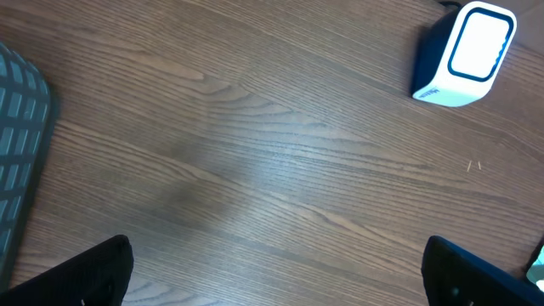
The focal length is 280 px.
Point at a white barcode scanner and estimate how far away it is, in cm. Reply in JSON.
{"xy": [465, 42], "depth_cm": 35.8}
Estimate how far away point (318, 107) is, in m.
0.403
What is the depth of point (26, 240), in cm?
33.8
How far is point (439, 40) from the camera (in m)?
0.376
